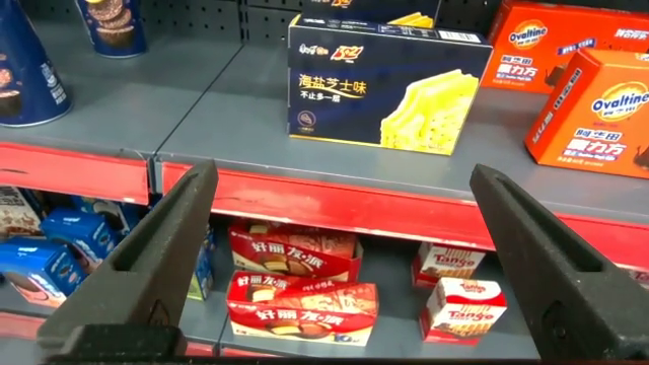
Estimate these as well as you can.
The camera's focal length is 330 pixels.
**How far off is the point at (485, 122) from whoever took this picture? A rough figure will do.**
I'd estimate 16 in.

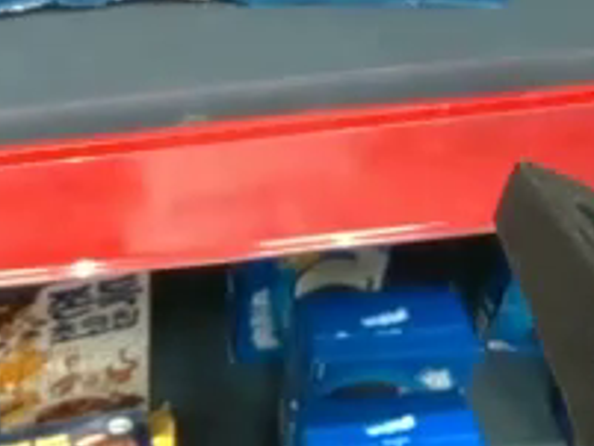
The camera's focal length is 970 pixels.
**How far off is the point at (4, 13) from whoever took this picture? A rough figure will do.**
I'd estimate 11 in.

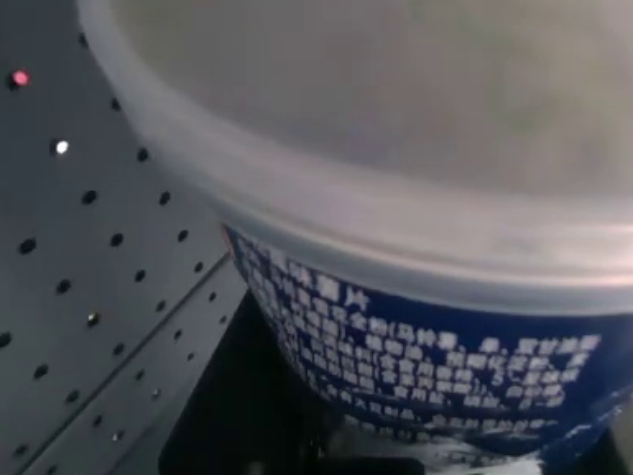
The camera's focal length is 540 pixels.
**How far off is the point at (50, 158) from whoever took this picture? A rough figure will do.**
I'd estimate 7 in.

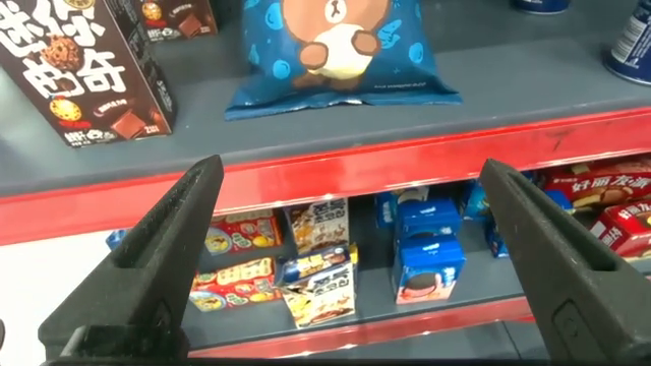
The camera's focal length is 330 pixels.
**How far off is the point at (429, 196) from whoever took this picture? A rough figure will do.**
I'd estimate 24 in.

